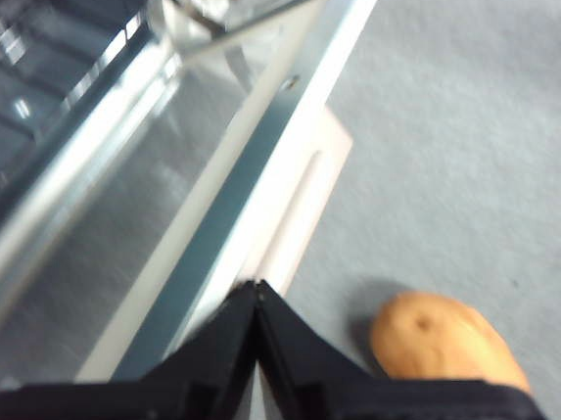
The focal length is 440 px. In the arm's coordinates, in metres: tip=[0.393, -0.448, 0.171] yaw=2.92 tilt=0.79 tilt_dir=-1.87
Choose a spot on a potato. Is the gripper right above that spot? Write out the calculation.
Potato: at (445, 342)
Spot straight below the gripper: (237, 361)
Offset right in the image ~ 0.109 m
Offset up in the image ~ 0.007 m
Image right, in the arm's axes = (cos(yaw), sin(yaw)) = (cos(2.92), sin(2.92)) = (-0.976, 0.220)
Image up, in the arm's axes = (-sin(yaw), cos(yaw)) = (-0.220, -0.976)
Move = offset right * image right + offset up * image up = 0.109 * (-0.976, 0.220) + 0.007 * (-0.220, -0.976) = (-0.108, 0.017) m
Target = tip + move = (0.393, -0.448) + (-0.108, 0.017) = (0.285, -0.431) m
Distance to move = sqrt((-0.108)**2 + 0.017**2) = 0.109 m
Lined up (within 0.02 m)? 0.109 >= 0.02, so no
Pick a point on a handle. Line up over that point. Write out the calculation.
Handle: at (310, 206)
Spot straight below the gripper: (237, 361)
Offset right in the image ~ 0.020 m
Offset up in the image ~ 0.039 m
Image right, in the arm's axes = (cos(yaw), sin(yaw)) = (cos(2.92), sin(2.92)) = (-0.976, 0.220)
Image up, in the arm's axes = (-sin(yaw), cos(yaw)) = (-0.220, -0.976)
Move = offset right * image right + offset up * image up = 0.020 * (-0.976, 0.220) + 0.039 * (-0.220, -0.976) = (-0.028, -0.034) m
Target = tip + move = (0.393, -0.448) + (-0.028, -0.034) = (0.365, -0.482) m
Distance to move = sqrt((-0.028)**2 + (-0.034)**2) = 0.044 m
Lined up before moving (within 0.02 m)? 0.044 >= 0.02, so no
